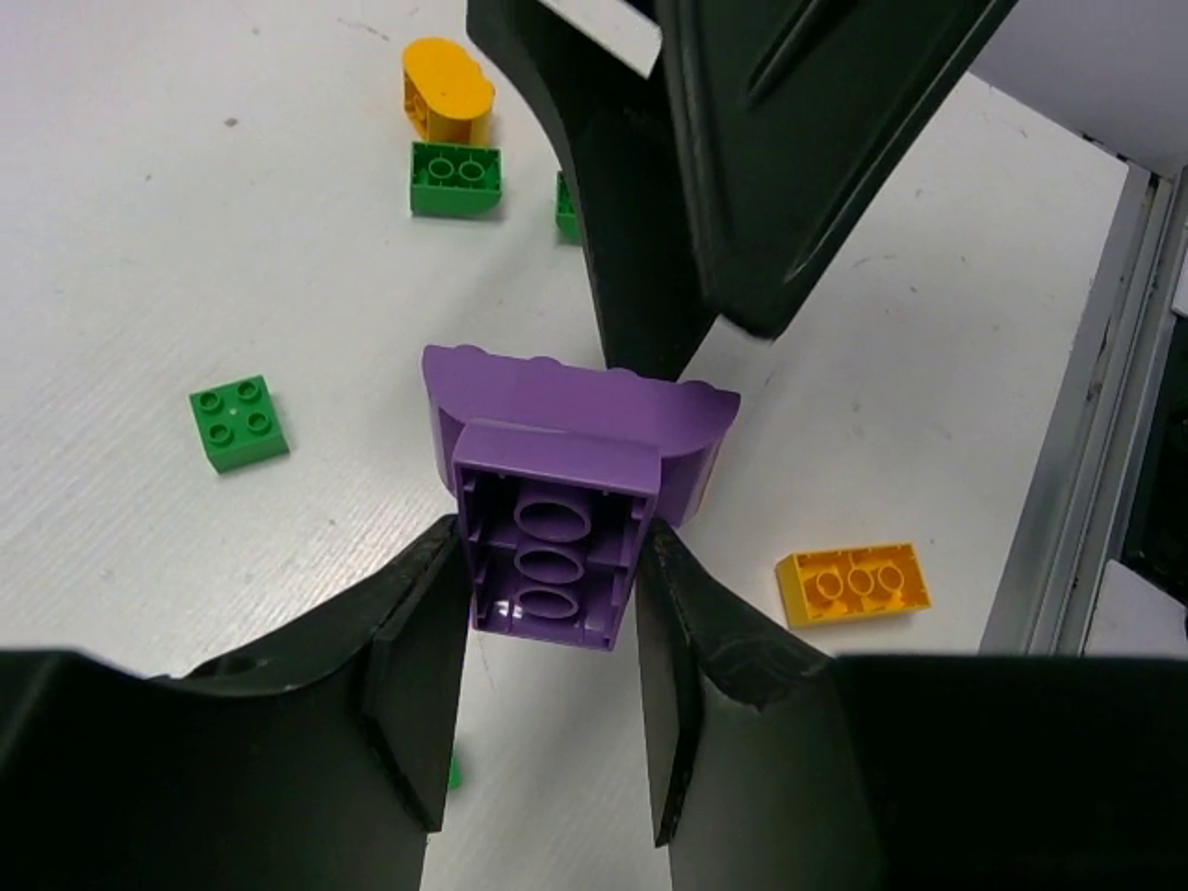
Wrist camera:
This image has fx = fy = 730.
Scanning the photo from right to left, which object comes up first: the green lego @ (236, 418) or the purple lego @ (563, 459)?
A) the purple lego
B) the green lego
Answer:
A
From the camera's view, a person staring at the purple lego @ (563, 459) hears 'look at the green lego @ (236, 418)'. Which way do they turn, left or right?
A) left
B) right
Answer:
A
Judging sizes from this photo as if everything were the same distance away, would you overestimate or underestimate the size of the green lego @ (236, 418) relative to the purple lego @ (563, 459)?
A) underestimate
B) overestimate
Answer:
A
